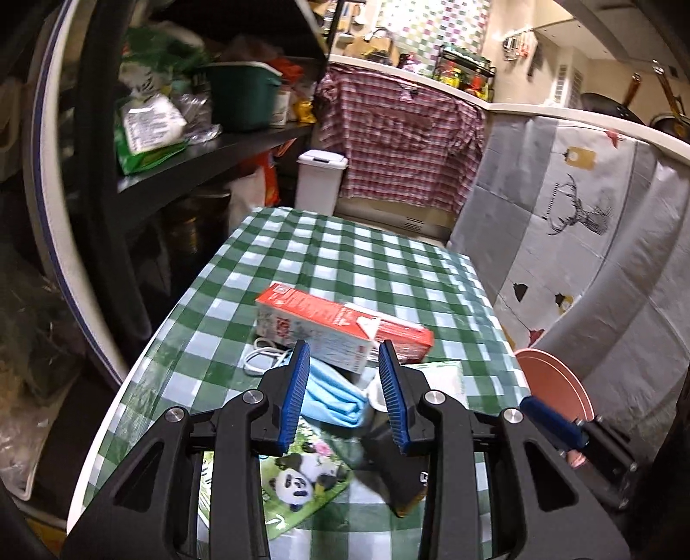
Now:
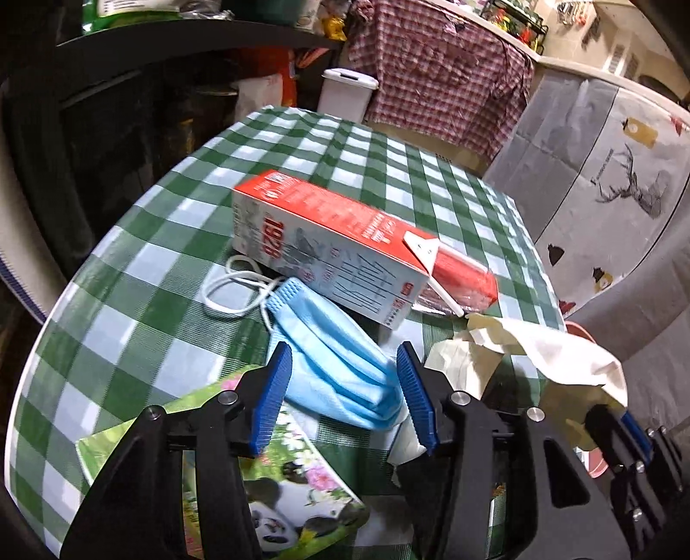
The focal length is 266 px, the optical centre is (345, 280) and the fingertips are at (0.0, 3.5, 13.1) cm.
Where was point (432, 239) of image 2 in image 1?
[376, 318]
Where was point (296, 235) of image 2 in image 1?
[296, 325]
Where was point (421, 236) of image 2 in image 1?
[369, 317]
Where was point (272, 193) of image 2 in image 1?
[279, 301]
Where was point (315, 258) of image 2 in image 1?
[308, 337]
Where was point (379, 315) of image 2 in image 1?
[349, 366]
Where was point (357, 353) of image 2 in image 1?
[337, 387]
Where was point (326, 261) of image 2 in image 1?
[315, 338]
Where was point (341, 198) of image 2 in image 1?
[320, 300]
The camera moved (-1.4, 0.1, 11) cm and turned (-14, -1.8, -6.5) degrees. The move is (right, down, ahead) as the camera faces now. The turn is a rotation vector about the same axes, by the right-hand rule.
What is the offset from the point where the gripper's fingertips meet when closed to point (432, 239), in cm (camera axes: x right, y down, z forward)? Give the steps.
Match in image 1: (376, 318)
Lens distortion: too large to triangulate
Estimated depth ≈ 14.4 cm
Right of the camera ≈ 4.9 cm
Down from the camera ≈ -2.3 cm
From the fingertips = (right, down, depth) − fingertips = (4.9, -2.3, 14.4) − (0.0, 3.5, 13.1) = (4.9, -5.8, 1.3) cm
Between the fingers? no
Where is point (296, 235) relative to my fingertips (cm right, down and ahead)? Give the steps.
Match in image 1: (296, 325)
Lens distortion: too large to triangulate
Estimated depth ≈ 13.7 cm
Right of the camera = (x − centre x) × depth ÷ focal length = (296 − 345) × 13.7 ÷ 266 = -2.5 cm
Down from the camera = (y − centre y) × depth ÷ focal length = (235 − 280) × 13.7 ÷ 266 = -2.3 cm
From the fingertips = (right, down, depth) − fingertips = (-2.5, -2.3, 13.7) − (0.0, 3.5, 13.1) = (-2.5, -5.8, 0.6) cm
Between the fingers? no
